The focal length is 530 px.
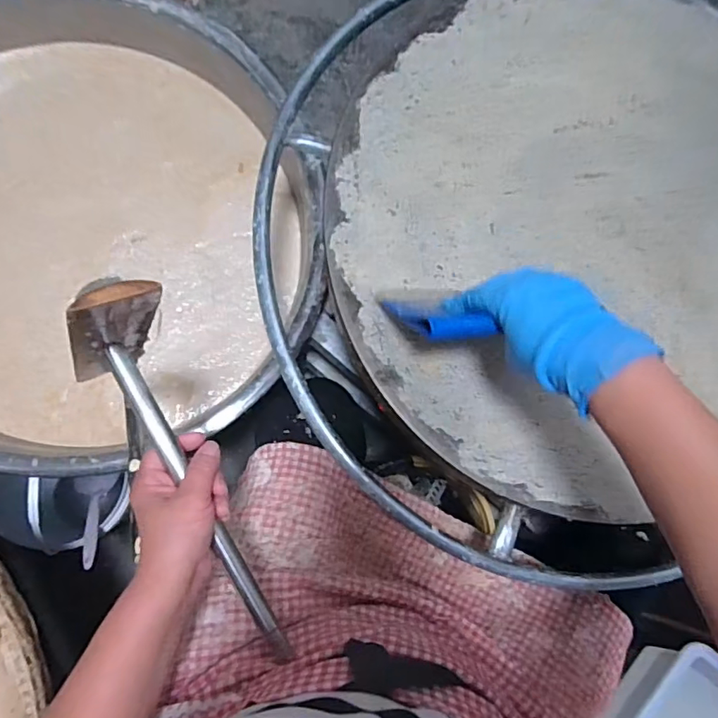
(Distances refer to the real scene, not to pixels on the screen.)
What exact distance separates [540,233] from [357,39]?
0.927ft

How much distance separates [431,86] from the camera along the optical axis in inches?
22.91

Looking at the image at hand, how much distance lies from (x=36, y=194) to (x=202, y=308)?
260 millimetres

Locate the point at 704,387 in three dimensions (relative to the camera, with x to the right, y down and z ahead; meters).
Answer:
(0.362, 0.034, 0.546)

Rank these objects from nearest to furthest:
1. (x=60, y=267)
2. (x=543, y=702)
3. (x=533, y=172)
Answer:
(x=543, y=702), (x=533, y=172), (x=60, y=267)

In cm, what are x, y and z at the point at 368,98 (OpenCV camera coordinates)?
(1.2, -24.7, 57.2)

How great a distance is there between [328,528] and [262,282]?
0.858ft

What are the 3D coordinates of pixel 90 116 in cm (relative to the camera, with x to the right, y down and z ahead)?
(-36.2, -31.7, 80.2)

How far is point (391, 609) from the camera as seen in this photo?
49.8 cm

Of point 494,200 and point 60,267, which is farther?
point 60,267

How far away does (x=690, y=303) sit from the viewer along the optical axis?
563 millimetres

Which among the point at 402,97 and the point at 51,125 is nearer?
the point at 402,97

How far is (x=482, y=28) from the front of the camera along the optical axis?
60.5 centimetres

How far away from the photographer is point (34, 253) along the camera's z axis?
729 millimetres

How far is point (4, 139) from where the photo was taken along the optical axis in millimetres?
764

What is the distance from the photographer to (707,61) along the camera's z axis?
63.6 centimetres

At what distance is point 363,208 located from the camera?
1.781 ft

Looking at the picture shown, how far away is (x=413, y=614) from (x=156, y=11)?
0.78 metres

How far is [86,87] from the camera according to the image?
0.80 m

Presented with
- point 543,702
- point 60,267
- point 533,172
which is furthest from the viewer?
point 60,267

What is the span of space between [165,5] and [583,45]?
50.4 cm

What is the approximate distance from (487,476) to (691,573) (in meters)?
0.20

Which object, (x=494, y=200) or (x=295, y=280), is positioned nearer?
(x=494, y=200)
